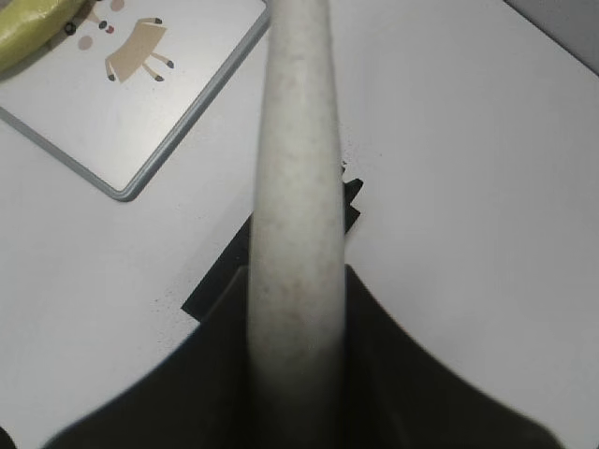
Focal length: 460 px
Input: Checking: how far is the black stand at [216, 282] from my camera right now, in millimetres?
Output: 393 mm, roughly.
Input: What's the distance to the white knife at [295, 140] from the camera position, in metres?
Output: Looks like 0.089 m.
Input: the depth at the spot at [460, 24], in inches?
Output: It's 16.6 in away.
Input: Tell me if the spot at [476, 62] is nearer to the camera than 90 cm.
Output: Yes
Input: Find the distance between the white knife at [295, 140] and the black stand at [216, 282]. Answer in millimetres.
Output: They're about 322 mm apart.
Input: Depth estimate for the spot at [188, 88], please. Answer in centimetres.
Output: Around 39.5 cm.
